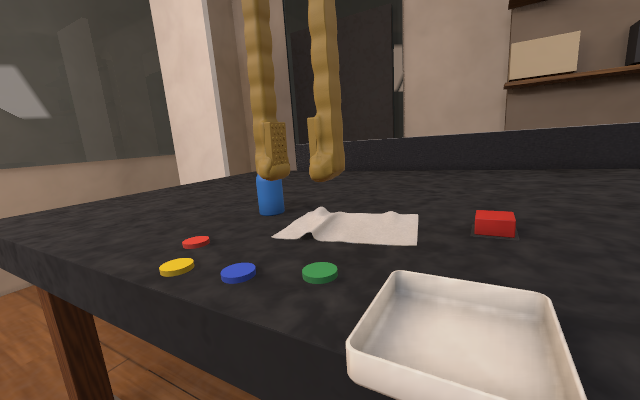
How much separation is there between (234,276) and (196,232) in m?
0.27

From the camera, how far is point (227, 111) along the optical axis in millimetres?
3813

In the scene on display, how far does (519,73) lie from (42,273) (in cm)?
286.2

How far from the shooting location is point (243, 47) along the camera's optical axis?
3.85m

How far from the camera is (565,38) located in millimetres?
2036

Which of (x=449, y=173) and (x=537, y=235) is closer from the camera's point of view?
(x=537, y=235)

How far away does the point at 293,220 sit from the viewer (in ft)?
2.04

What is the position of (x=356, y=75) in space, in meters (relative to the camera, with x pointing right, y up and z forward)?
(0.395, 1.346, 3.113)

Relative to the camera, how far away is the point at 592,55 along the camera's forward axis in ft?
6.89

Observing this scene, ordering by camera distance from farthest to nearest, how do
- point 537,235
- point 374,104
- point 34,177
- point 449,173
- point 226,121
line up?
1. point 226,121
2. point 374,104
3. point 34,177
4. point 449,173
5. point 537,235

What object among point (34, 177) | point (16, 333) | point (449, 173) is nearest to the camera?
point (449, 173)

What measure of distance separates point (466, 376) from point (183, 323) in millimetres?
297

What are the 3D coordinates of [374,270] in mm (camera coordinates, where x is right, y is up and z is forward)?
(69, -89, 364)

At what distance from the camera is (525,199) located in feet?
2.17

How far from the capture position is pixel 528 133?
1076mm

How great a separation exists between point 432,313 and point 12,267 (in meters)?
0.90

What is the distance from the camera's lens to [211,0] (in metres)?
3.53

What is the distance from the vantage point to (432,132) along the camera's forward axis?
2924mm

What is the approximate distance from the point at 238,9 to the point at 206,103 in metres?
2.30

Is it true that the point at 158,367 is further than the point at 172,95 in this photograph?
No

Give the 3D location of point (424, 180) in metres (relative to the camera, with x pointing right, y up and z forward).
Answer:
(0.371, 0.069, 1.022)

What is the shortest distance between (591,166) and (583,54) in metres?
1.77

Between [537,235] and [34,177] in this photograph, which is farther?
[34,177]
